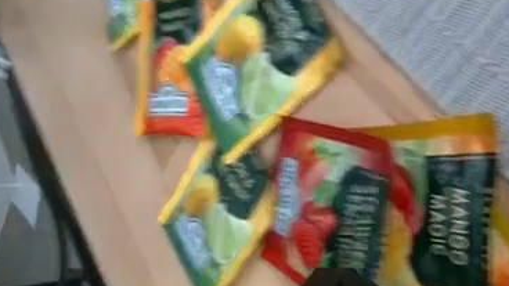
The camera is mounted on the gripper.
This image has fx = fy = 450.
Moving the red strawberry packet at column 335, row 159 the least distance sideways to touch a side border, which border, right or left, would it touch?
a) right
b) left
a

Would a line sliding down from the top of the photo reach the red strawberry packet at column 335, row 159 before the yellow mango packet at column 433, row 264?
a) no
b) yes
b

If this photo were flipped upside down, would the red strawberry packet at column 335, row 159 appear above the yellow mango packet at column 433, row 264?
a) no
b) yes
a

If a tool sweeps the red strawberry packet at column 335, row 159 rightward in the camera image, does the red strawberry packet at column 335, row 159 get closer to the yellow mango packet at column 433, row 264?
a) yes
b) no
a

